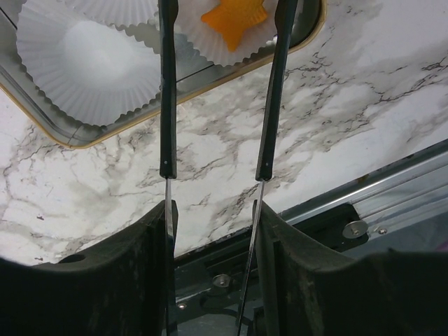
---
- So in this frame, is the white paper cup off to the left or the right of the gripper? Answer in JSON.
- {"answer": "left"}
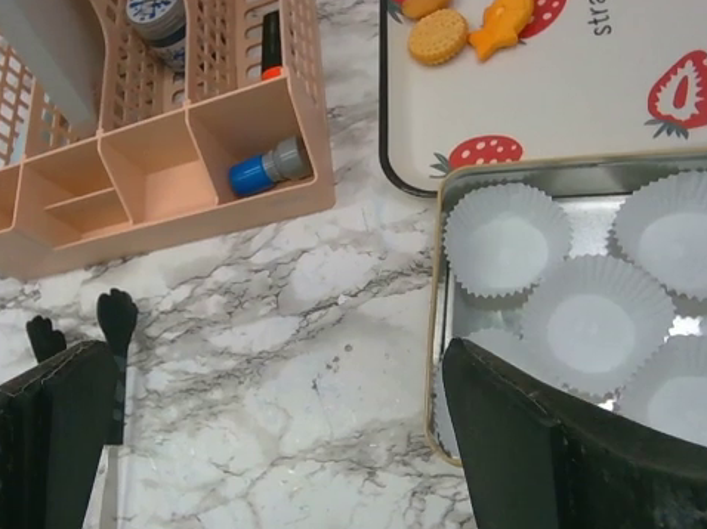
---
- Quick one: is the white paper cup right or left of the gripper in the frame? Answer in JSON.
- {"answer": "right"}
